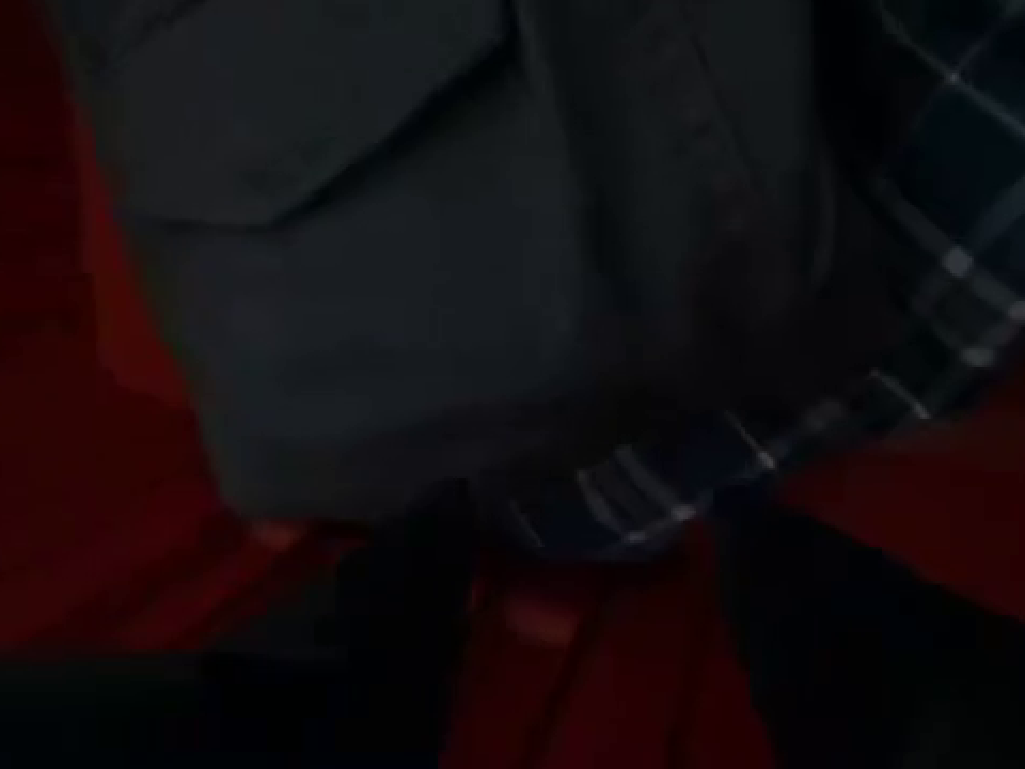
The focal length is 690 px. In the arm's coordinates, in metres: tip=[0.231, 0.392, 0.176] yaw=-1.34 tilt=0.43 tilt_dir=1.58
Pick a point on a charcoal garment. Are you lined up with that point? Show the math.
Charcoal garment: pixel (496, 255)
Where the gripper would land: (670, 440)
Error right in the picture: about -0.027 m
Error up in the picture: about 0.039 m
Picture right, in the arm's axes = (cos(yaw), sin(yaw)) = (cos(-1.34), sin(-1.34)) = (0.229, -0.973)
Picture up, in the arm's axes = (-sin(yaw), cos(yaw)) = (0.973, 0.229)
Move = error right * picture right + error up * picture up = -0.027 * (0.229, -0.973) + 0.039 * (0.973, 0.229) = (0.032, 0.035) m
Goal = tip + move = (0.231, 0.392) + (0.032, 0.035) = (0.263, 0.427) m
Distance to move = sqrt(0.032^2 + 0.035^2) = 0.047 m
Lined up (within 0.02 m)? 0.047 >= 0.02, so no
